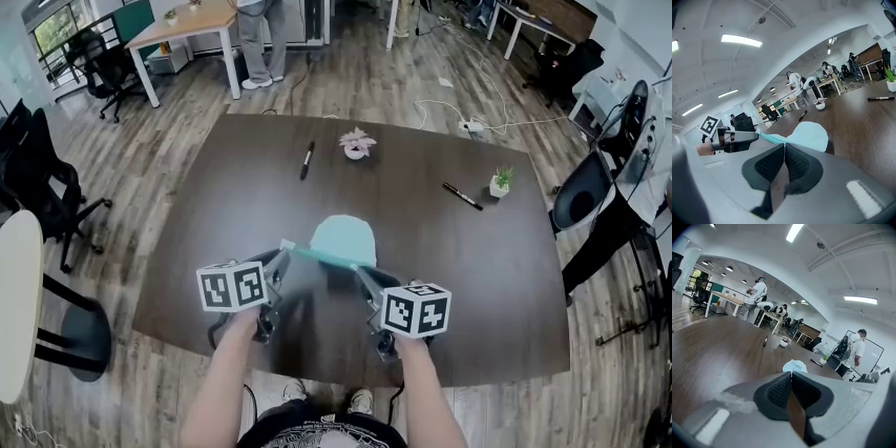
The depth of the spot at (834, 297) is 2.5m.
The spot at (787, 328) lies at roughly 5.4m from the camera.
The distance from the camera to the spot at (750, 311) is 1.7m.
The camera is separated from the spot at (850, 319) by 2.3m.
